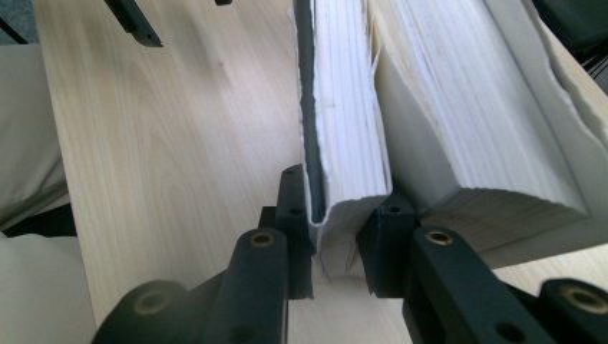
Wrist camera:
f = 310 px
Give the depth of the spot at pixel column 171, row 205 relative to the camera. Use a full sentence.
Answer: Measured from the camera, the spot at pixel column 171, row 205 is 252 millimetres away.
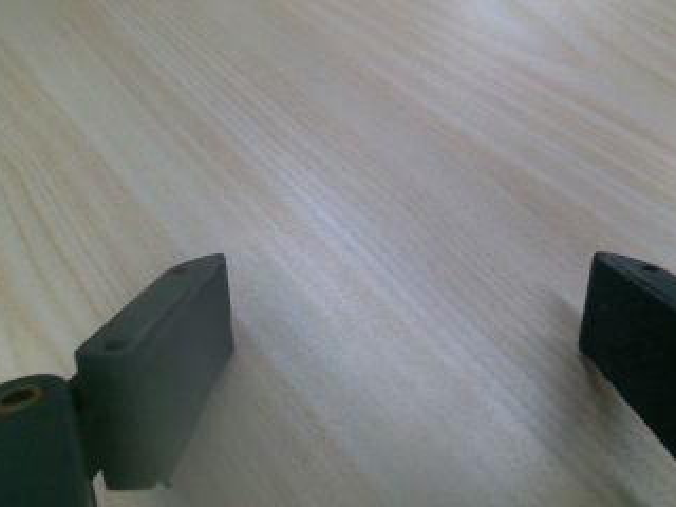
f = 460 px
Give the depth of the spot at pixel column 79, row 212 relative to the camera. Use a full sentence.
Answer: Measured from the camera, the spot at pixel column 79, row 212 is 127 millimetres away.
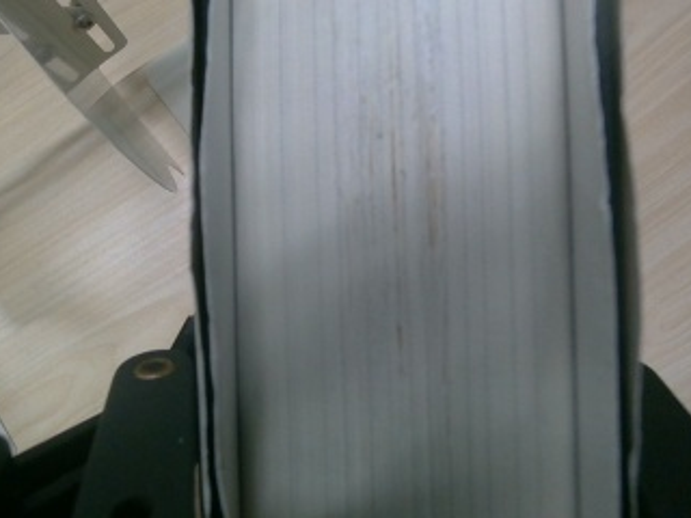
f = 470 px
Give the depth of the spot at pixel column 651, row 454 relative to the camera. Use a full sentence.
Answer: Measured from the camera, the spot at pixel column 651, row 454 is 65 millimetres away.
